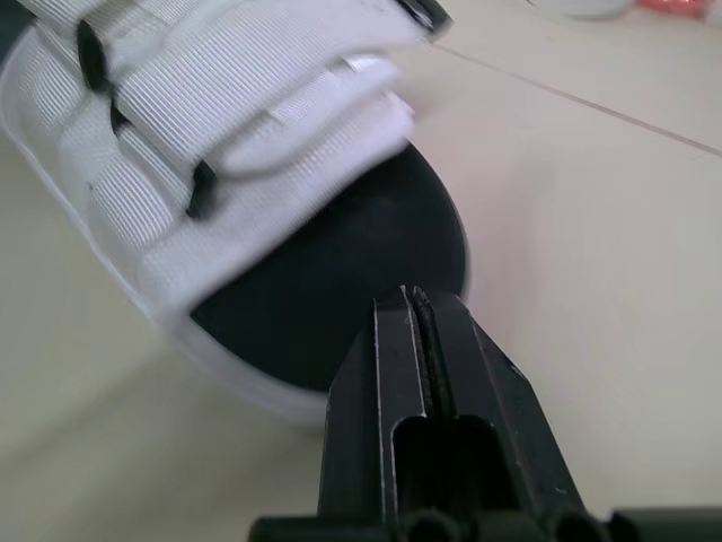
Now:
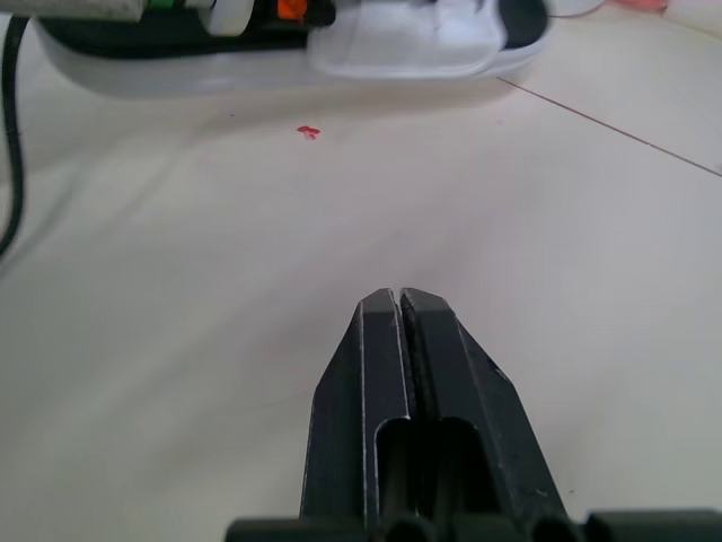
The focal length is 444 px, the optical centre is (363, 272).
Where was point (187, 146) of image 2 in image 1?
hidden
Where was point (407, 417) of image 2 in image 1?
on the gripper
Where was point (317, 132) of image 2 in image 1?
hidden
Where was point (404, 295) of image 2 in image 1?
on the gripper
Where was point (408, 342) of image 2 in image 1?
on the gripper
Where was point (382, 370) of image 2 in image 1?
on the gripper
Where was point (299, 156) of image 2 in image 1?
hidden
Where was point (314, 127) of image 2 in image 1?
hidden
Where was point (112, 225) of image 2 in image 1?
out of view
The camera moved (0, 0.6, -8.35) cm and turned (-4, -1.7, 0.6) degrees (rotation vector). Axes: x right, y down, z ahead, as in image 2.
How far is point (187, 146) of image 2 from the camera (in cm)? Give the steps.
In image 1: hidden, so can't triangulate
Depth ≈ 23.5 cm
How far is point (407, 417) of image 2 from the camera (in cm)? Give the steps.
In image 1: it moves with the camera, so can't triangulate
Depth ≈ 6.0 cm
